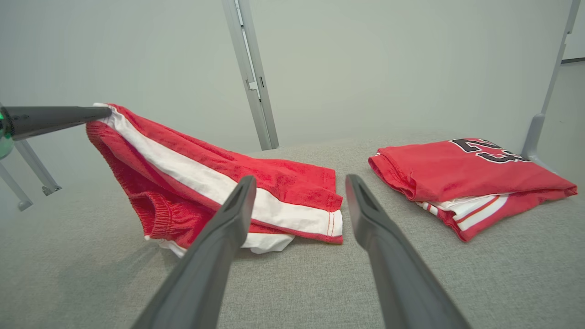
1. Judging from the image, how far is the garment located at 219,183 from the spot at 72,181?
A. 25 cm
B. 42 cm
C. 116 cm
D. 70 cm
C. 116 cm
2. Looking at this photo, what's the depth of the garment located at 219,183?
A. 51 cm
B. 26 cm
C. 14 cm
B. 26 cm
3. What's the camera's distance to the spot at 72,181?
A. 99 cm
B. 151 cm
A. 99 cm
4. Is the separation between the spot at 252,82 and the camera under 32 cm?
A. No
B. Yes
A. No
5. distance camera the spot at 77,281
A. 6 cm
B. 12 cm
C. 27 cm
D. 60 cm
C. 27 cm
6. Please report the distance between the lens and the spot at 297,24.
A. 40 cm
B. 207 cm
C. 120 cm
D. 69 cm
D. 69 cm
